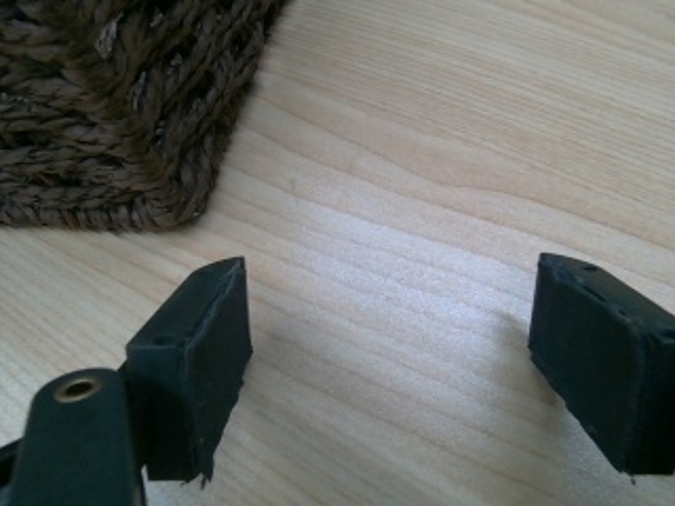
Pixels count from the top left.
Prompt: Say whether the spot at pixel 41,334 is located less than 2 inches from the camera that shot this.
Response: no

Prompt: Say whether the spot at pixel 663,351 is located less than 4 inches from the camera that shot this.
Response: yes

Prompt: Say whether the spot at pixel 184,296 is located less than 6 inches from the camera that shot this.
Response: yes

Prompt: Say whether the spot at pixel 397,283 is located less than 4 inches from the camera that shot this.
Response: no

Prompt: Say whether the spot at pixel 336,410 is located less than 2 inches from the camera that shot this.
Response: no

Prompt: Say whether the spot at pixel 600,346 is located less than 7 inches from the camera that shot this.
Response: yes

